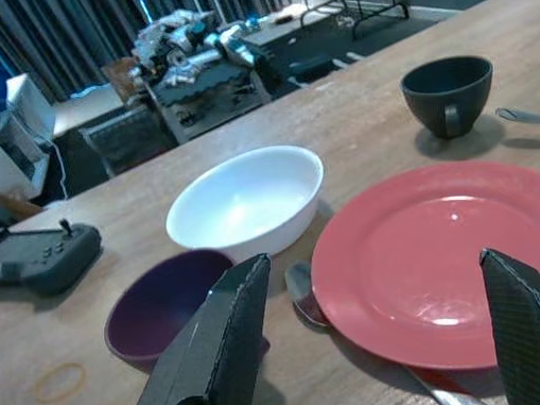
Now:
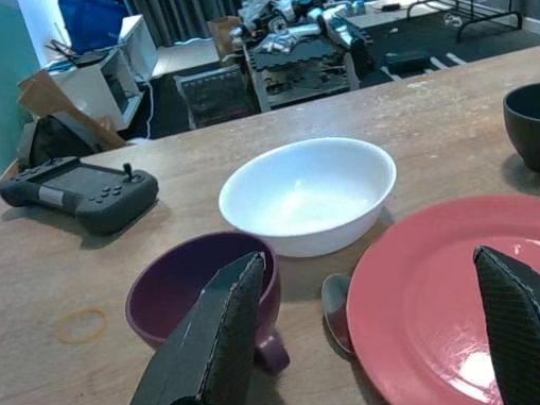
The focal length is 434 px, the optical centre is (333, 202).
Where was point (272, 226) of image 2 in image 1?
[223, 239]
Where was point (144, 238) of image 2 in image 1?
[100, 286]
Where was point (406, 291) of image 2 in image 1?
[357, 263]
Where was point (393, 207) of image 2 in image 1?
[327, 198]
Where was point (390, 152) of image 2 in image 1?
[315, 151]
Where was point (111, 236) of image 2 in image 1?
[64, 293]
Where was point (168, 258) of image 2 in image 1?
[133, 290]
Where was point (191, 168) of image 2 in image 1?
[128, 210]
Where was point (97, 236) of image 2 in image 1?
[49, 297]
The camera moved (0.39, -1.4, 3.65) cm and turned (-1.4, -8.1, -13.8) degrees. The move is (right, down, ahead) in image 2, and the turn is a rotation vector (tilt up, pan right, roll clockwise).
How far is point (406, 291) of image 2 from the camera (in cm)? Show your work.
Match in image 1: (357, 263)
Lens distortion: small
Without the rotation = (357, 263) rotated by (1.4, 8.1, 13.8) degrees = (404, 265)
Shift in y = 265 - 291 = -26 px
Pixels from centre = 265 - 202 = 63 px
Depth = (focal length * move down - pixels from centre * move ahead) / shift = (434 * (-1.4) - 63 * 3.65) / (-26) = (-607.6 - 229.95) / (-26) = -837.55 / (-26) = 32.2 cm
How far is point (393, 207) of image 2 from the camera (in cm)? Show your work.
Match in image 1: (327, 198)
Lens distortion: small
Without the rotation = (327, 198) rotated by (1.4, 8.1, 13.8) degrees = (391, 193)
Shift in y = 193 - 207 = -14 px
Pixels from centre = 193 - 202 = -9 px
Depth = (focal length * move down - pixels from centre * move ahead) / shift = (434 * (-1.4) - (-9) * 3.65) / (-14) = (-607.6 - (-32.85)) / (-14) = -574.75 / (-14) = 41.1 cm
